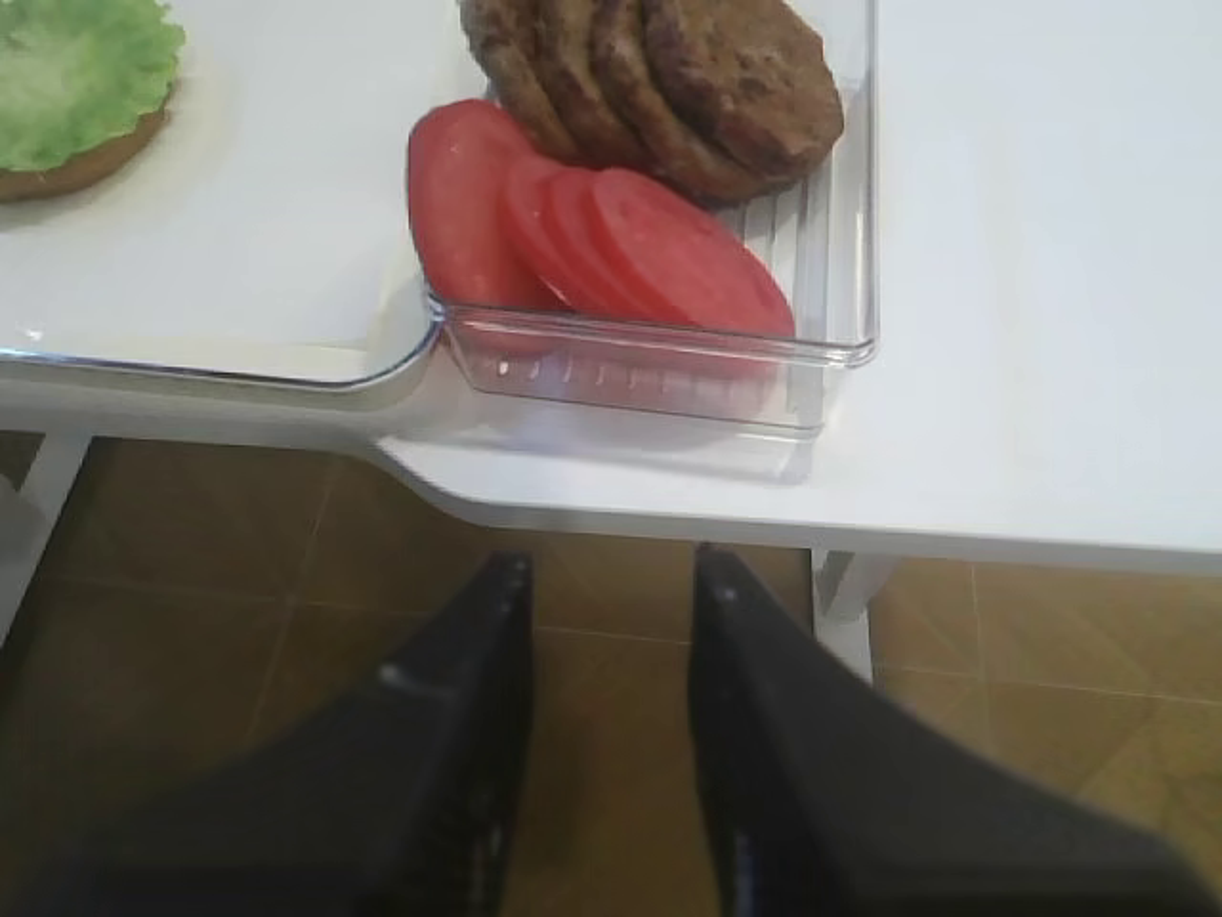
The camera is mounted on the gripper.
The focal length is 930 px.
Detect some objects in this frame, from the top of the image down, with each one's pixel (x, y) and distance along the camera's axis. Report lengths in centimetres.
1. brown burger patty: [503, 37], 31.2 cm
2. brown burger patty: [564, 63], 31.7 cm
3. green lettuce leaf: [77, 75], 36.8 cm
4. brown burger patty: [753, 79], 33.3 cm
5. red tomato slice: [461, 155], 28.2 cm
6. brown burger patty: [699, 169], 32.3 cm
7. brown burger patty: [86, 169], 35.0 cm
8. red tomato slice: [526, 195], 28.8 cm
9. red tomato slice: [568, 226], 27.9 cm
10. white tray: [262, 234], 35.0 cm
11. clear plastic container: [816, 237], 35.0 cm
12. red tomato slice: [673, 255], 29.4 cm

